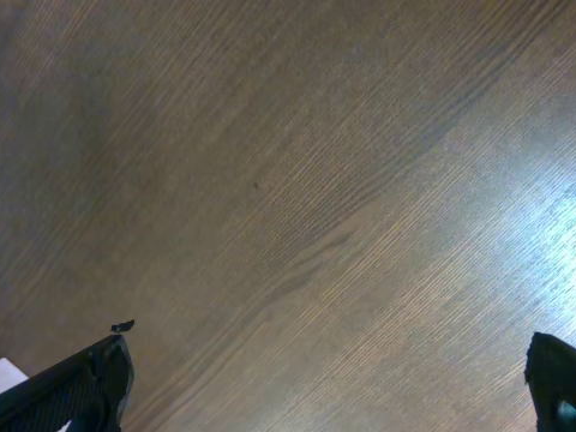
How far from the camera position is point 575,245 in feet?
0.959

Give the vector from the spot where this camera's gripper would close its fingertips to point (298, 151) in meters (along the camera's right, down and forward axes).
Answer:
(0.001, -0.086, 0.221)

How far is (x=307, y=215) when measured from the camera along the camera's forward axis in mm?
323

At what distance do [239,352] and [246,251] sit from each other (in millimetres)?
94

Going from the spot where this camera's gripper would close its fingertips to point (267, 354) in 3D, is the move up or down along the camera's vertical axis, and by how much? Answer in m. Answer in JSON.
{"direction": "down", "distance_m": 0.089}

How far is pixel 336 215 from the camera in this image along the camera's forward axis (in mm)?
319

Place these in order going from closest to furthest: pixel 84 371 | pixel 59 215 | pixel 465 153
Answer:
pixel 84 371 → pixel 465 153 → pixel 59 215

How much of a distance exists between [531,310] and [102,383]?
0.329 meters

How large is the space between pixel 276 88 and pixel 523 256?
0.241 metres

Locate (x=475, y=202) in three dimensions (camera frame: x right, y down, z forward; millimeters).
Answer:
(151, -11, 300)

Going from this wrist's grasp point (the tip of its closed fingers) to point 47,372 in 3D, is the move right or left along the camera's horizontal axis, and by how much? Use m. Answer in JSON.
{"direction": "left", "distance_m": 0.053}

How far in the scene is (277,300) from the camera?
13.36 inches

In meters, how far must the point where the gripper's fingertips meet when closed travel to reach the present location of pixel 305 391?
0.283

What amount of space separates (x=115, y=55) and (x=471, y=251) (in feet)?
1.086

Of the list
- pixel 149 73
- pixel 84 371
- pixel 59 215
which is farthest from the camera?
pixel 59 215

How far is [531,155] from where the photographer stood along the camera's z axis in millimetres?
287

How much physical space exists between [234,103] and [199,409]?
0.278 m

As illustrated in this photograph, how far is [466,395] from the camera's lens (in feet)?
1.071

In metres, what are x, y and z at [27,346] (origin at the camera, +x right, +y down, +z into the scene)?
(-0.245, 0.123, 0.386)

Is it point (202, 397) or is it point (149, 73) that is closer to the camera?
point (149, 73)

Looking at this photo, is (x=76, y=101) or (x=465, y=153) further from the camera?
(x=76, y=101)

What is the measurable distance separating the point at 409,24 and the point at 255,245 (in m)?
0.214

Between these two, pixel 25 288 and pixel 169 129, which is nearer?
pixel 169 129

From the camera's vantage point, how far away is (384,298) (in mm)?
324

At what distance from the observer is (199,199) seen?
336 mm

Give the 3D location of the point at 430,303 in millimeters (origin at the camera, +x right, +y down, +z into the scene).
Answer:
(120, 73, 319)

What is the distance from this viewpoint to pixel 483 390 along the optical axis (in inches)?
12.73
